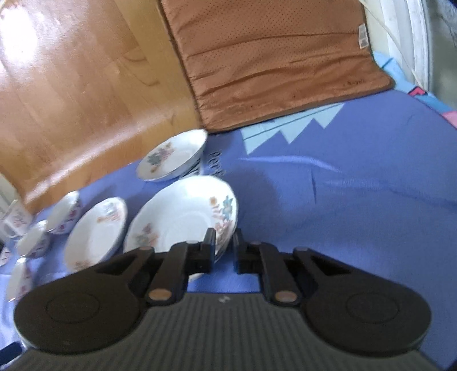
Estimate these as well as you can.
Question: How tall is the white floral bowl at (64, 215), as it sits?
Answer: 1.4 inches

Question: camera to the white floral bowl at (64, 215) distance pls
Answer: 12.1 inches

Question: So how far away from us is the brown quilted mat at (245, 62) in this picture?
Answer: 12.7 inches

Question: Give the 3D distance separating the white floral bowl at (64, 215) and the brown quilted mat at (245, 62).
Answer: 16.6 inches

